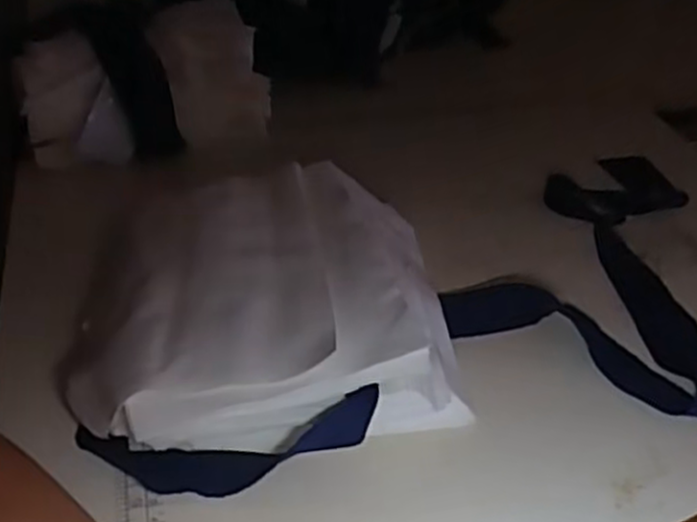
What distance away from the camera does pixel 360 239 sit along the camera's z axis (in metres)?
0.44

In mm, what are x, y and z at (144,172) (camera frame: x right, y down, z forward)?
(-145, -63, 543)

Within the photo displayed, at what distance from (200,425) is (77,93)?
0.954 ft

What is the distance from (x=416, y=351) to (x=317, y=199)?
0.13 meters

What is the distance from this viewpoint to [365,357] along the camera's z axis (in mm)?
369

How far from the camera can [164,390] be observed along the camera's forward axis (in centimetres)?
35.7

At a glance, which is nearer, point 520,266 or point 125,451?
point 125,451

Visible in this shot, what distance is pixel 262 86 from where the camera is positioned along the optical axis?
594 mm

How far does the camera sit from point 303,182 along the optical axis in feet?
1.55

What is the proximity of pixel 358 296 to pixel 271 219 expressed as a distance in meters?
0.08

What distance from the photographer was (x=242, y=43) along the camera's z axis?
568 millimetres

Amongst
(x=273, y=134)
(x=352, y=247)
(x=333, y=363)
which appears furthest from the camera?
(x=273, y=134)

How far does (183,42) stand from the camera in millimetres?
574

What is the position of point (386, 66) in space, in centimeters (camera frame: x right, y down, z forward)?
(3.9, -20.2, 79.5)

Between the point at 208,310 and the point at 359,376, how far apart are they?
9.0 cm

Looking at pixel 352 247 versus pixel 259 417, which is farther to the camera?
pixel 352 247

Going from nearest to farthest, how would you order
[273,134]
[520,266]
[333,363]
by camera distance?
[333,363] < [520,266] < [273,134]

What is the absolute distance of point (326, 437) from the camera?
14.98 inches

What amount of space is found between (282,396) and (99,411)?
89mm

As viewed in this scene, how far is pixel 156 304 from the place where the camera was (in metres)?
0.40

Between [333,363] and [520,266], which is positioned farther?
[520,266]

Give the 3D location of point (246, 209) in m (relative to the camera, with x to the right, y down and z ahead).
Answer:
(-0.062, -0.031, 0.461)
